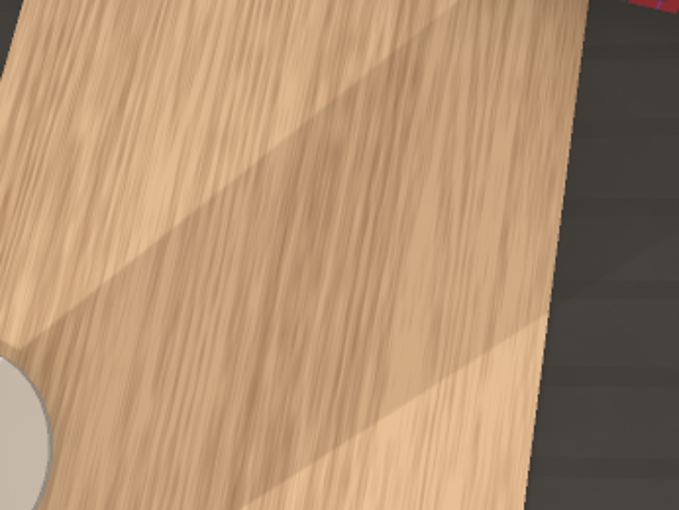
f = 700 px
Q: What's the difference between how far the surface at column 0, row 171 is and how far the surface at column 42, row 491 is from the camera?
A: 48 millimeters.
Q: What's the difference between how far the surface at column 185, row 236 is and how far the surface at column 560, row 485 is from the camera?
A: 46 millimeters.
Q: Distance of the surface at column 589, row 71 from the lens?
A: 301 millimeters.
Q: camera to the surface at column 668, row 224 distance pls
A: 277 millimeters.
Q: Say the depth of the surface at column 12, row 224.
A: 309 millimeters.
